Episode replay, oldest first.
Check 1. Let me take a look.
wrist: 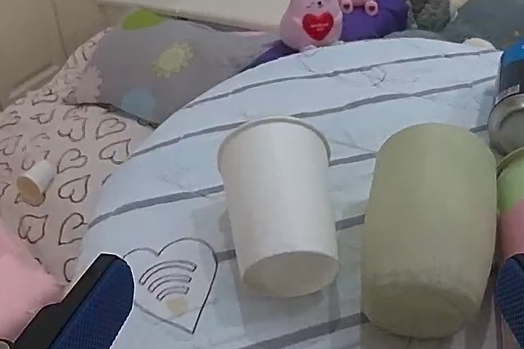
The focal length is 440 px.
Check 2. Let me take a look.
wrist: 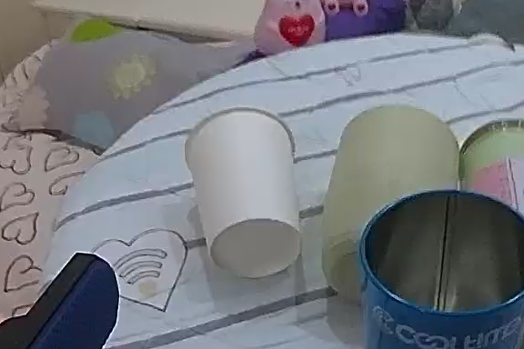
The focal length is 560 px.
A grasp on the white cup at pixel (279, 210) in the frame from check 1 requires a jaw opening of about 5.9 centimeters.
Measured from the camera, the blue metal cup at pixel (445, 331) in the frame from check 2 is 16.8 centimeters away.
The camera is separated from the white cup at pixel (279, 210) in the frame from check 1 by 22.4 centimeters.
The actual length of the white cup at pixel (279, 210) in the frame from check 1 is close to 10.4 centimeters.
